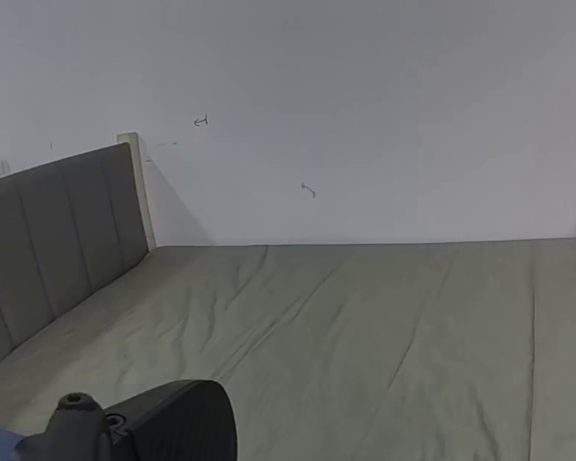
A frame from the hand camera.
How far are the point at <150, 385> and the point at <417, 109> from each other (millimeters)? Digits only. 920
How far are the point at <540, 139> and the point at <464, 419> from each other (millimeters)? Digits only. 838
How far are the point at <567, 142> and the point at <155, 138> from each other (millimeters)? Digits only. 1278
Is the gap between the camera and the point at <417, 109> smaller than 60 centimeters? no
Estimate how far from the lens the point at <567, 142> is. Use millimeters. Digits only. 950
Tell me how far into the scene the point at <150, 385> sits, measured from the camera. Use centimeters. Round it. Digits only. 70
